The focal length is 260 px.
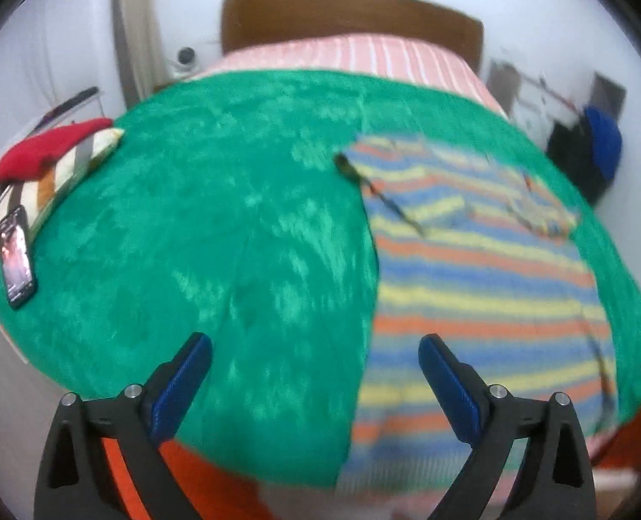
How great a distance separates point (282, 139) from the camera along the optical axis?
37.6 cm

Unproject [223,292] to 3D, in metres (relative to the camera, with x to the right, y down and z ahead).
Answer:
(-0.077, 0.026, 0.198)

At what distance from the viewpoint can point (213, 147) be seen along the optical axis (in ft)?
1.164

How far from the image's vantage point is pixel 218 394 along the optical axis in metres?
0.148

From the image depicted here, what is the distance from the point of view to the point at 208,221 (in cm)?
24.8

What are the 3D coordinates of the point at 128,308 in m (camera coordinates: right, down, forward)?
(-0.166, 0.042, 0.179)

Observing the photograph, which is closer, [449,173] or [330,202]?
[330,202]

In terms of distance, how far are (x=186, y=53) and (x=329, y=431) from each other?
2.136m

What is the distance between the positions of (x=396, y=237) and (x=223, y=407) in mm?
201

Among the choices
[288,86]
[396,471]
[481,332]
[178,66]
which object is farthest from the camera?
[178,66]

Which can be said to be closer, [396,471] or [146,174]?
[396,471]

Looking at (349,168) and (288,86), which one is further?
(288,86)

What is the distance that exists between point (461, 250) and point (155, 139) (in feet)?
1.760

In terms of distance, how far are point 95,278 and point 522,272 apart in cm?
45.6

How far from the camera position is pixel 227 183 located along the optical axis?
291 millimetres

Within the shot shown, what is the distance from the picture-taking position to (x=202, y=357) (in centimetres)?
9.4

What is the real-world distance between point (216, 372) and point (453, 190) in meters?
0.340

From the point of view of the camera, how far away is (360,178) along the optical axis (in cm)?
29.4

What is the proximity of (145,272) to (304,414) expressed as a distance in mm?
184

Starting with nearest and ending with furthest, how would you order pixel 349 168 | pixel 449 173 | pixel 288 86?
pixel 349 168, pixel 449 173, pixel 288 86

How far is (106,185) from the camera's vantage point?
11.71 inches

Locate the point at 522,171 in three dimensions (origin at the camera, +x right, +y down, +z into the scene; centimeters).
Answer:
(42.3, -18.4, 40.1)

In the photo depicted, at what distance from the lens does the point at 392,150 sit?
37.1cm
